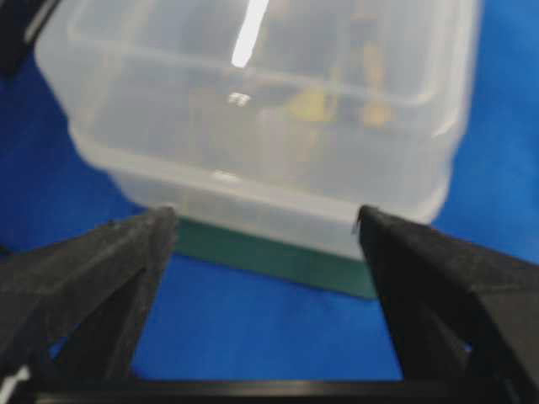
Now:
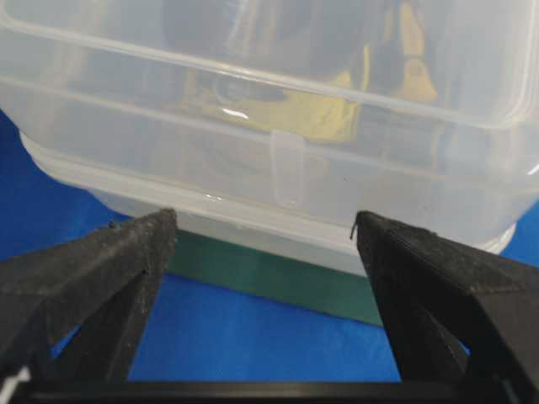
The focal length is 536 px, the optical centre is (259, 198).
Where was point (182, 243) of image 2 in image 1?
[189, 229]
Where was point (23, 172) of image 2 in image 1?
[54, 169]
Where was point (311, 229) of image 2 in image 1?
[297, 199]
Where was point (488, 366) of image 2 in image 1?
on the gripper
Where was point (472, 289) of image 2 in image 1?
on the gripper
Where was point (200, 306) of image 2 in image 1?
[203, 280]
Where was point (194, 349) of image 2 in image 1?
[198, 315]
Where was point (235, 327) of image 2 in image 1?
[232, 297]
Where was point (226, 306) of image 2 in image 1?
[225, 280]
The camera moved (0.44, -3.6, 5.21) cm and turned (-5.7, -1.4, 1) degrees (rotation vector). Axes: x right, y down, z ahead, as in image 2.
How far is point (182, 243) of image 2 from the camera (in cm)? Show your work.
In image 1: (189, 229)
Lens distortion: small
Without the rotation = (189, 229) rotated by (5.7, 1.4, -1) degrees = (202, 177)
Shift in y = 177 - 243 = -66 px
Pixels from centre = 177 - 198 = -21 px
Depth = (focal length * move down - pixels from centre * move ahead) / shift = (536 * (-3.6) - (-21) * 5.21) / (-66) = (-1929.6 - (-109.41)) / (-66) = -1820.19 / (-66) = 27.6 cm
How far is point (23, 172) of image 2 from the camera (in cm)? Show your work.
In image 1: (54, 169)
Lens distortion: small
Without the rotation = (54, 169) rotated by (5.7, 1.4, -1) degrees = (66, 119)
Shift in y = 119 - 172 = -53 px
Pixels from centre = 119 - 198 = -79 px
Depth = (focal length * move down - pixels from centre * move ahead) / shift = (536 * (-3.6) - (-79) * 5.21) / (-53) = (-1929.6 - (-411.59)) / (-53) = -1518.01 / (-53) = 28.6 cm
